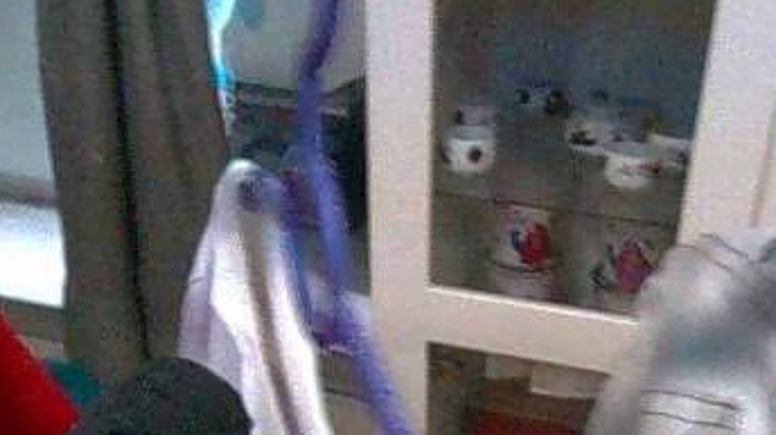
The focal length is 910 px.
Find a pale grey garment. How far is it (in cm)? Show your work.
Location: (129, 98)
Opposite edges: (52, 147), (221, 131)
Span in the image = √((221 - 52)² + (147 - 131)²) = 170 px
Physical span ≈ 22.0 cm
Depth = focal length × physical span / span in the image = 910 × 22.0 / 170 = 117.8 cm
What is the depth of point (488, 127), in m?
0.872
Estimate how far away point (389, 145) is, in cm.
86.1
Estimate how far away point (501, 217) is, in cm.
92.8
